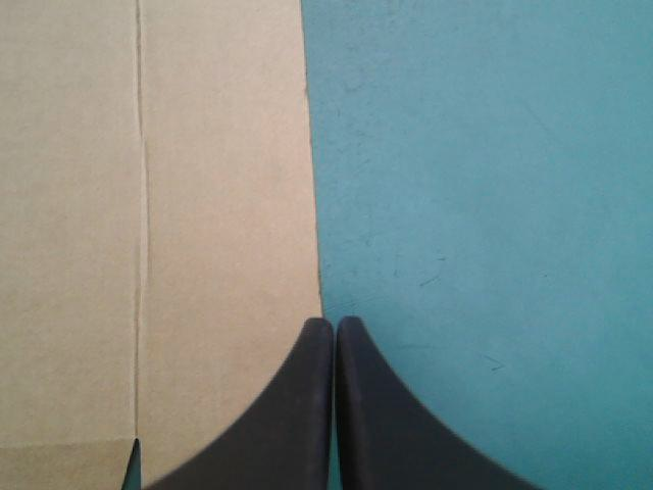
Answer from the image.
The range from the camera to the surface at (210, 323) is 281mm.
The surface at (42, 437) has a depth from the camera of 268mm.
The distance from the surface at (622, 182) to the surface at (472, 66) is 111mm.
The range from the camera to the surface at (622, 182) is 297mm.
Relative to the camera, the surface at (398, 37) sits at a depth of 317mm.
The distance between the lens and the surface at (472, 66) is 312mm.
In camera coordinates, the surface at (296, 32) has a depth of 318mm.
The distance from the camera to the surface at (202, 348) is 278mm.
